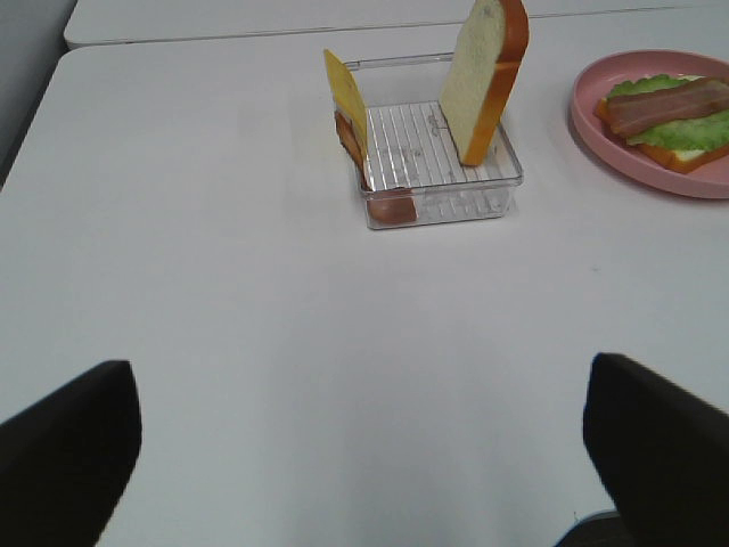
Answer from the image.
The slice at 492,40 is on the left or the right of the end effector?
Right, I think.
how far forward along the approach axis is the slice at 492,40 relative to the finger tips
0.392 metres ahead.
